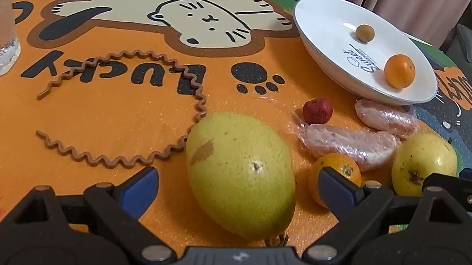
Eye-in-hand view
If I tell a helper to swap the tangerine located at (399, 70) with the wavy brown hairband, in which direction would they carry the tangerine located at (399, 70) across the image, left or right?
left
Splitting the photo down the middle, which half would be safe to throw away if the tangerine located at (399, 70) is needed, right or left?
left
